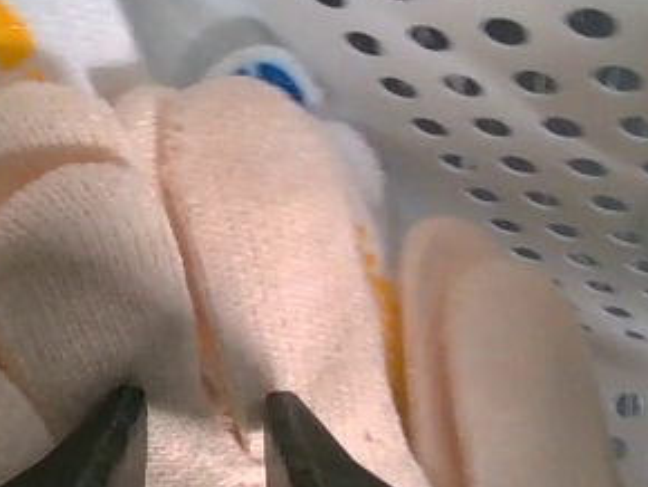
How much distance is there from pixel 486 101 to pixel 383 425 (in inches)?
2.78

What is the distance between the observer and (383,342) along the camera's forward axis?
6.45 inches

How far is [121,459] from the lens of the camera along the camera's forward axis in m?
0.112

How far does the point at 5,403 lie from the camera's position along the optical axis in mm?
108

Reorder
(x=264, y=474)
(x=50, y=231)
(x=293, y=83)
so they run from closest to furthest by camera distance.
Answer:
1. (x=50, y=231)
2. (x=264, y=474)
3. (x=293, y=83)

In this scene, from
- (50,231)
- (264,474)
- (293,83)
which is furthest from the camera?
(293,83)

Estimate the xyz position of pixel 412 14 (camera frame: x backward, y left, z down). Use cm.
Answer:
(-16.9, -1.6, -4.2)

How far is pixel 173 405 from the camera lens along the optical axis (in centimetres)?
13.2

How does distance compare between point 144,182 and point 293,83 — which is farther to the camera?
point 293,83

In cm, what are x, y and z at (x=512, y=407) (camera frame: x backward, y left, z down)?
(-18.4, -3.8, 3.4)

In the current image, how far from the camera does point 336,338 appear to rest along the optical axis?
0.152 meters

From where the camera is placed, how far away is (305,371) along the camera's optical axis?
14.6 centimetres

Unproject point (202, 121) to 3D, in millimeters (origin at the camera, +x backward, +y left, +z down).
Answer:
(-136, 19, -19)

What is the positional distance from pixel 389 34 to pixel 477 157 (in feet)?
0.146

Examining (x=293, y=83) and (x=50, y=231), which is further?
(x=293, y=83)

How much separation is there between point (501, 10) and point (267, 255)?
0.061 m

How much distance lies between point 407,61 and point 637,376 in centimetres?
14.0

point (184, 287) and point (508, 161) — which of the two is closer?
point (184, 287)

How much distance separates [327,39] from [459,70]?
0.091ft

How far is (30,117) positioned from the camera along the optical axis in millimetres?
111

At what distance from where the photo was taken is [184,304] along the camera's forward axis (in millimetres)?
129

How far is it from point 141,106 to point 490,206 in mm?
121

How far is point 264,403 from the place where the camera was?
13.6cm
